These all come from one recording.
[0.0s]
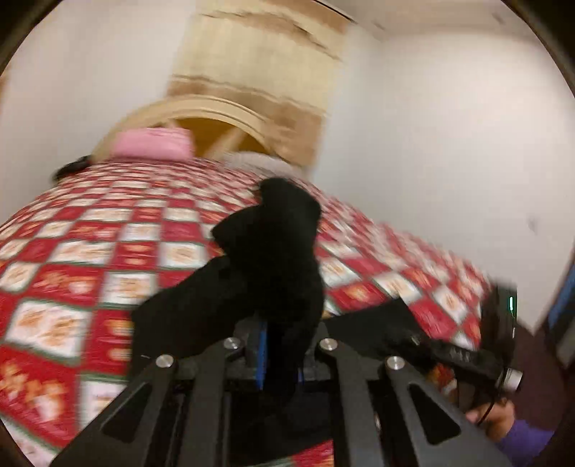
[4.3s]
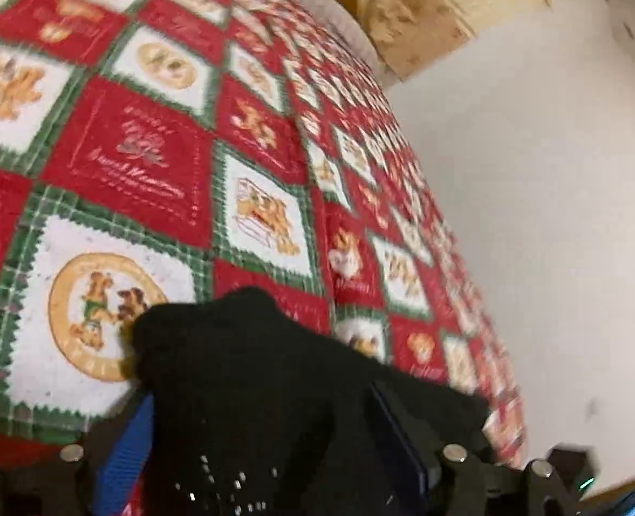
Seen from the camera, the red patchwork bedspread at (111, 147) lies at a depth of 0.4 feet.
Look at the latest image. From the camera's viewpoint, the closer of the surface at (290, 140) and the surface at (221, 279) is the surface at (221, 279).
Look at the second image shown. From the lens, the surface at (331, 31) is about 4.0 feet away.
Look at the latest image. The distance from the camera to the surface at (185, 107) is 0.7 feet.
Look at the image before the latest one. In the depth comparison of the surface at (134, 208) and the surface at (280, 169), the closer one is the surface at (134, 208).
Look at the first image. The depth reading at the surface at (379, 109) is 5.4 feet.
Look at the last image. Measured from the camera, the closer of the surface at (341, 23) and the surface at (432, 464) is the surface at (432, 464).
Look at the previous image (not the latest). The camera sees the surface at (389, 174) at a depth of 5.5 feet.
